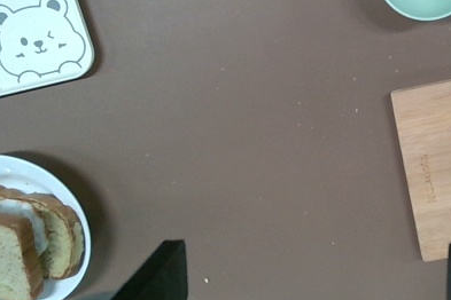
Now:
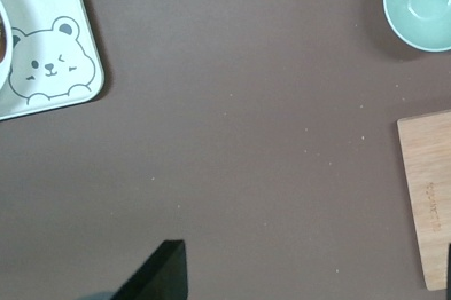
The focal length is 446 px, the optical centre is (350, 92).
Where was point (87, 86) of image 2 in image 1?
[78, 63]
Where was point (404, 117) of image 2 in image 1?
[397, 89]
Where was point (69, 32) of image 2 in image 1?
[57, 8]
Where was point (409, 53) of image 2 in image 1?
[401, 23]
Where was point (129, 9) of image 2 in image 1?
out of view
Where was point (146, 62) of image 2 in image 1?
[136, 37]
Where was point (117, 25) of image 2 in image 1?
[106, 0]
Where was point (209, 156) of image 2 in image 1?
[202, 131]
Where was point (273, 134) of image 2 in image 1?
[266, 108]
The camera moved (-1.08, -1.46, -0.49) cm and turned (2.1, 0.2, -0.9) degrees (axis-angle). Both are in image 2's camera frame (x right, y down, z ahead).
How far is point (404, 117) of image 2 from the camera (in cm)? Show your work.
Match in image 1: (397, 89)
Lens distortion: small
Corrected for the turn = (397, 89) rotated by (-2.1, -0.2, 0.9) degrees = (395, 106)
Parallax in y = 106 − 117 = -11 px
Pixels from centre = 106 − 92 = 14 px
Depth = (focal length × move down − pixels from centre × move ahead) / parallax = (446 × (-1.46) − 14 × (-0.49)) / (-11) = (-651.16 − (-6.86)) / (-11) = -644.3 / (-11) = 58.6 cm
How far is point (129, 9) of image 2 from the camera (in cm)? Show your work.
Match in image 1: out of view, so can't triangulate
Depth by eye ≈ 56.1 cm
